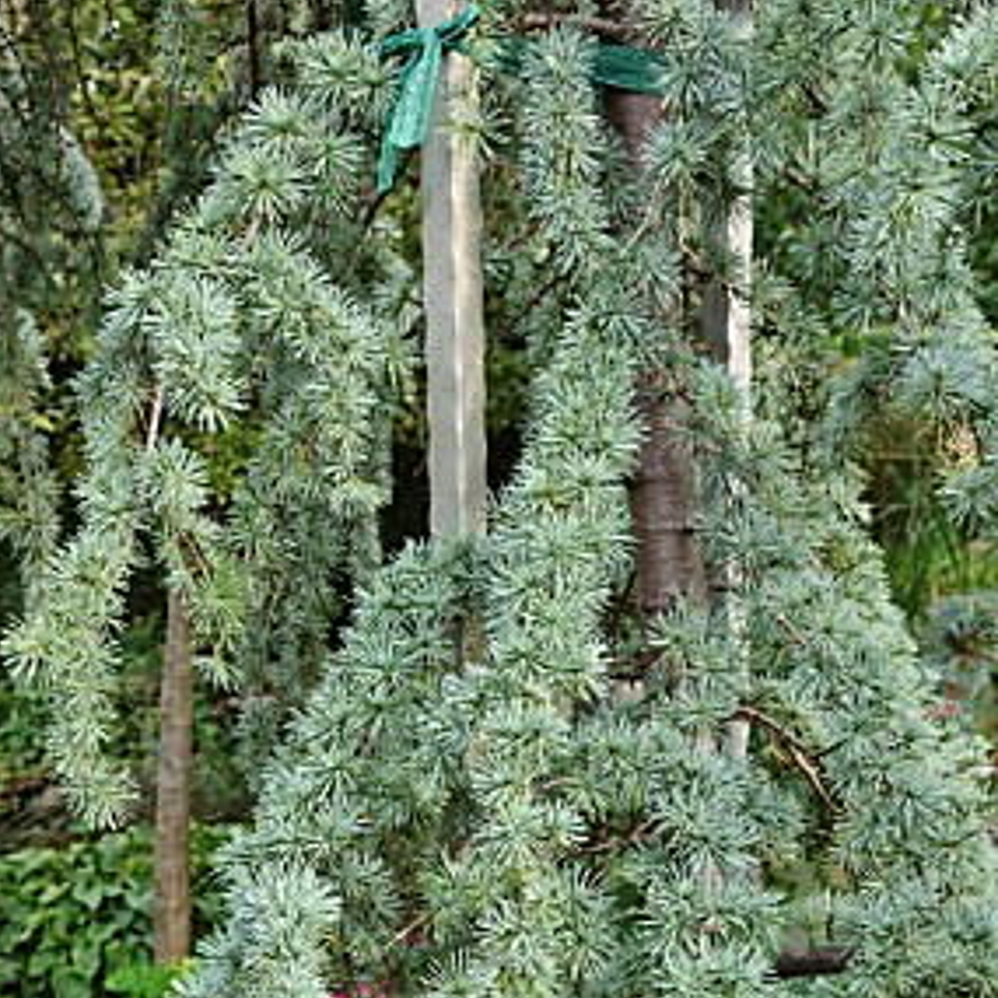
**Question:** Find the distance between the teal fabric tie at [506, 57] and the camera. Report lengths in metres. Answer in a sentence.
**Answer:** The teal fabric tie at [506, 57] appears at a camera distance of 2.22 m.

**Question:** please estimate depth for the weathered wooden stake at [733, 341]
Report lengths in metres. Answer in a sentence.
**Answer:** The range from the camera to the weathered wooden stake at [733, 341] is 2.44 m.

